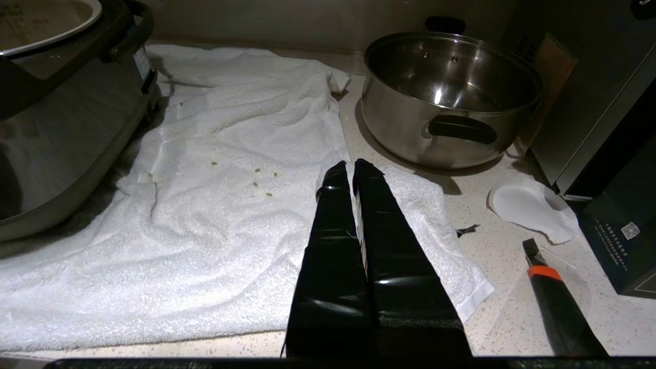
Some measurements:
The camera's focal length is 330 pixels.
In terms of distance to the camera, which is greater: the spot at (274,290) or the white towel at (205,205)? white towel at (205,205)
In terms of distance to the camera, which is greater: the spot at (495,47) or the spot at (506,203)? spot at (495,47)
In terms of distance to the camera, which is greater: the spot at (500,343) or the spot at (147,48)? spot at (147,48)
In terms of distance to the camera, which is greater: the spot at (481,44) or the spot at (612,53)? spot at (481,44)
